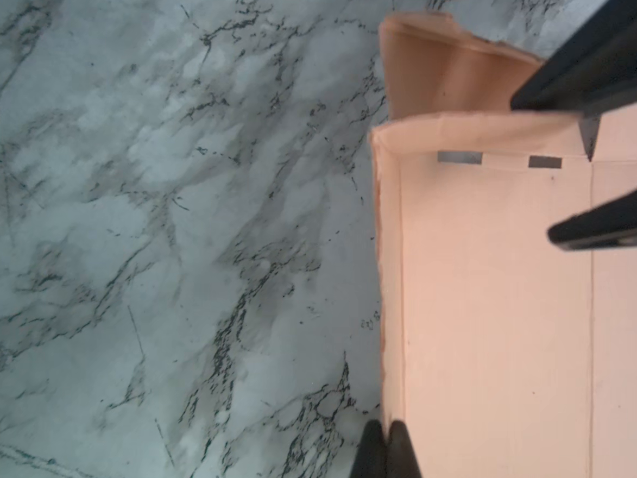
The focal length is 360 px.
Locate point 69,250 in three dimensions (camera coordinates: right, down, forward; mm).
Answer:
(-108, 5, 183)

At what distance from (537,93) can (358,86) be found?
109 mm

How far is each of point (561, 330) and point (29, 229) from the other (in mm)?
238

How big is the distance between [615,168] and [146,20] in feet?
0.734

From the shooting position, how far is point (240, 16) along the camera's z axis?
177 millimetres

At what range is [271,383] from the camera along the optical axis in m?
0.171

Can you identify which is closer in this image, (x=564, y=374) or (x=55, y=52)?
(x=564, y=374)

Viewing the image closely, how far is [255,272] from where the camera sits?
6.83 inches

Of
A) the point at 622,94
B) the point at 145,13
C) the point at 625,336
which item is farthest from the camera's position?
the point at 145,13

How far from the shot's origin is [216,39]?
0.584 feet

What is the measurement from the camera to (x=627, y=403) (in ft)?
0.465

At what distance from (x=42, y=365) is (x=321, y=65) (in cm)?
17.6

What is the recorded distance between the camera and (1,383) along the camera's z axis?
0.184 m

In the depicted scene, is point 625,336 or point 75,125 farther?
point 75,125

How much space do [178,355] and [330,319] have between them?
2.71 inches

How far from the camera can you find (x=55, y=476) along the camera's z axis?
0.180 metres

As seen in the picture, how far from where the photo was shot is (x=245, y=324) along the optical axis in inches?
6.82

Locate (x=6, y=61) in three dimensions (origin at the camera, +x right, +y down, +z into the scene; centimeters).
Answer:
(-13.7, -7.5, 18.8)

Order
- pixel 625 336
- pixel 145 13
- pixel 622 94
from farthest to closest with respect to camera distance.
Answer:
1. pixel 145 13
2. pixel 625 336
3. pixel 622 94

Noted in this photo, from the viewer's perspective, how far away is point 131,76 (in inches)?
7.16

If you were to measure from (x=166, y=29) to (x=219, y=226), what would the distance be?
0.089 metres

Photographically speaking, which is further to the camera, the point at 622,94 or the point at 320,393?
the point at 320,393

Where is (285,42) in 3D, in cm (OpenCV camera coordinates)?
(-1.4, -8.7, 17.5)
